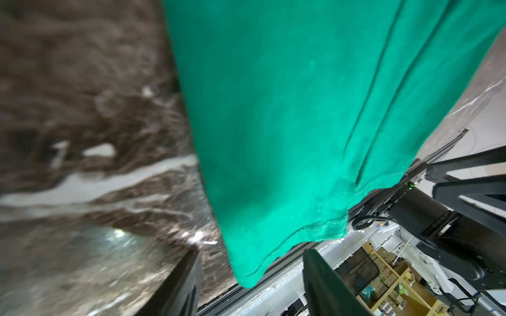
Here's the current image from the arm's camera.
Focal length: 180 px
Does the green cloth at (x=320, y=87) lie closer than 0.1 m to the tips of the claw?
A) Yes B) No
A)
